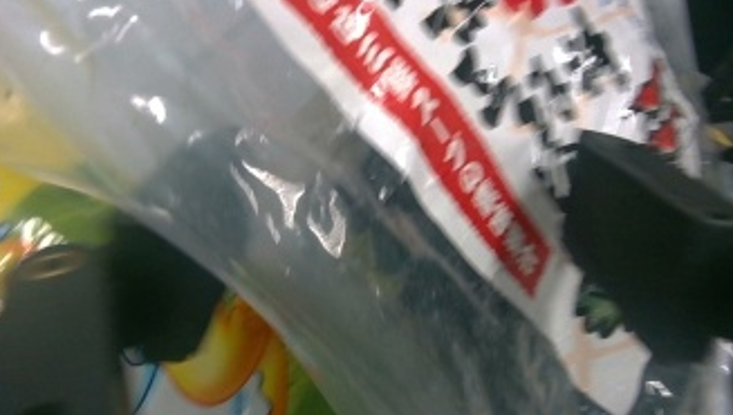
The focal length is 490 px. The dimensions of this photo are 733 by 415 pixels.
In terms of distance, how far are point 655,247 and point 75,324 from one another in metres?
0.080

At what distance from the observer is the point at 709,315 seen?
6.7 cm

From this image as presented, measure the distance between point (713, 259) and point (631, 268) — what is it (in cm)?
1.2

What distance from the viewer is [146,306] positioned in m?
0.071

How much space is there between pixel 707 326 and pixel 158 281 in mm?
78

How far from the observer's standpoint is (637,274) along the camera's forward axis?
0.243 feet

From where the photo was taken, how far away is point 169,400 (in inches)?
3.79

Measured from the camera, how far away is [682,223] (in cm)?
6.6

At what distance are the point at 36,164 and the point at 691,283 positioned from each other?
13.3 cm

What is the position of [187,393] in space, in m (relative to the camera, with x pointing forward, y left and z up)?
(0.098, 0.035, -0.037)

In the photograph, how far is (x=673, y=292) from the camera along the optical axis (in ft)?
0.226

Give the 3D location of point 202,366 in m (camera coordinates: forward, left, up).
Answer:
(0.102, 0.034, -0.033)

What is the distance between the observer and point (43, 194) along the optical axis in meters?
0.112

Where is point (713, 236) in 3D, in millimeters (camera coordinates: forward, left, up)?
(64, -47, -4)

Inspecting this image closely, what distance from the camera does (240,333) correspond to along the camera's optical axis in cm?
11.0

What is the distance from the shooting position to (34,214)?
0.355ft

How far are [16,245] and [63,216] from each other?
11 mm
